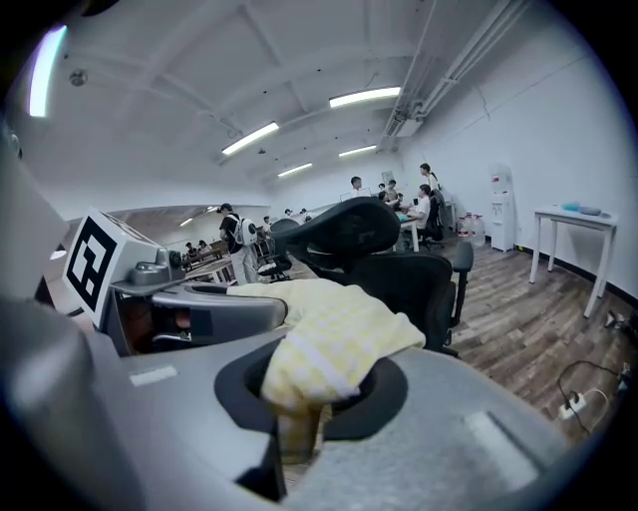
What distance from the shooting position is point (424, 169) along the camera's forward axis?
2.268 m

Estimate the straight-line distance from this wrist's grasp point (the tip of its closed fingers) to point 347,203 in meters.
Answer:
0.185

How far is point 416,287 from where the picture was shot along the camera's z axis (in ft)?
1.008

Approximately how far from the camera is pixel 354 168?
509.3cm

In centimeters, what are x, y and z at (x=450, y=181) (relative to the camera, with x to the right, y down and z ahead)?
(303.8, -158.8, 255.7)

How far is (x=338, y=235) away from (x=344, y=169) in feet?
19.050

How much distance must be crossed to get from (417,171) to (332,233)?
209.32 inches

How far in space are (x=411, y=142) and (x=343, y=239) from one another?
17.817 feet

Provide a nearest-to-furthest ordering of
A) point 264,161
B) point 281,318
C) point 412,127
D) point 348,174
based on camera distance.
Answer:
point 281,318 < point 412,127 < point 264,161 < point 348,174

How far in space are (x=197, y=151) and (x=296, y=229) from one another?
426.7 centimetres

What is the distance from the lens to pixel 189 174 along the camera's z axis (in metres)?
2.596

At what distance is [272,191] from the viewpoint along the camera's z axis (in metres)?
5.721

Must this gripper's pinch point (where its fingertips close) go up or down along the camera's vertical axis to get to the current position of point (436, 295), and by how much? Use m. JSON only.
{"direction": "down", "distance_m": 0.053}

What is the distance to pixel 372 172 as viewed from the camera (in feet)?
16.528

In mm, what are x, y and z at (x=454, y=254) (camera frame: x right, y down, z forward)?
(2275, 48, 1969)

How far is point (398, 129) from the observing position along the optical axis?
114.08 inches

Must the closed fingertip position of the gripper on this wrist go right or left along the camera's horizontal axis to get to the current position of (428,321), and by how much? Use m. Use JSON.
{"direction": "right", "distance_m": 0.379}

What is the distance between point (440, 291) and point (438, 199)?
2.545m

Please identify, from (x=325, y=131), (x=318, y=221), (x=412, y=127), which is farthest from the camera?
(x=325, y=131)

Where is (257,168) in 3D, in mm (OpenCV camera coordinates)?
(-1992, -2827, 4564)

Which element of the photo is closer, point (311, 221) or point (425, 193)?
point (311, 221)

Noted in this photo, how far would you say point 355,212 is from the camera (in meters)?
0.250

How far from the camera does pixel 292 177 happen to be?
5478mm

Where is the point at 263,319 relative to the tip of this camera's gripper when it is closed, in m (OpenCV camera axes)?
(-0.034, 0.001, 0.002)

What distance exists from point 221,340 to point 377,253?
309mm

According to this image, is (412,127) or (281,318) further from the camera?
(412,127)
